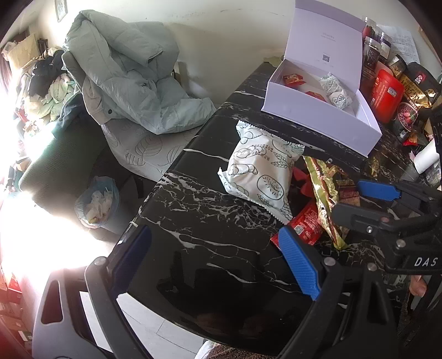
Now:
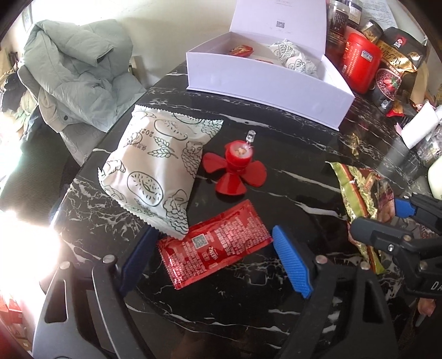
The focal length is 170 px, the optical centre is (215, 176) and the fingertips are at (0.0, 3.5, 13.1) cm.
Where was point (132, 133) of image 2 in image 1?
[253, 145]
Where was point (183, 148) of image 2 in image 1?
[289, 163]
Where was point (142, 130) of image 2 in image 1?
[264, 145]
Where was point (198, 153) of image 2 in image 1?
[292, 167]
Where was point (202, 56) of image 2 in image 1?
[278, 88]
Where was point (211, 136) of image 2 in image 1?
[299, 156]
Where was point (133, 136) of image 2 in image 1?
[258, 149]
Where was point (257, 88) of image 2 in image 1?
[316, 120]
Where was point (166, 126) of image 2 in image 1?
[280, 146]
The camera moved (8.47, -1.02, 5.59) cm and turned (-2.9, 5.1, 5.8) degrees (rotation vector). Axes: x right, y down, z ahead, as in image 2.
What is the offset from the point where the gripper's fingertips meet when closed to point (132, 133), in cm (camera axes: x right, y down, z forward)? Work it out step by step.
In image 1: (253, 145)
Lens distortion: too large to triangulate
Depth ≈ 11.7 cm
Right of the camera ≈ -6.4 cm
Down from the camera ≈ -3.3 cm
From the fingertips = (right, down, depth) − fingertips = (-6.4, -3.3, 11.7) − (0.0, 3.5, 13.1) = (-6.4, -6.8, -1.4) cm
Between the fingers? no
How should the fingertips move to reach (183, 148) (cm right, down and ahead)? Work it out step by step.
In image 1: (289, 163)
Lens distortion: too large to triangulate
Depth ≈ 11.9 cm
Right of the camera = (x − centre x) × depth ÷ focal length = (183 − 215) × 11.9 ÷ 170 = -2.2 cm
Down from the camera = (y − centre y) × depth ÷ focal length = (148 − 176) × 11.9 ÷ 170 = -2.0 cm
From the fingertips = (right, down, depth) − fingertips = (-2.2, -2.0, 11.9) − (0.0, 3.5, 13.1) = (-2.2, -5.5, -1.2) cm
Between the fingers? no
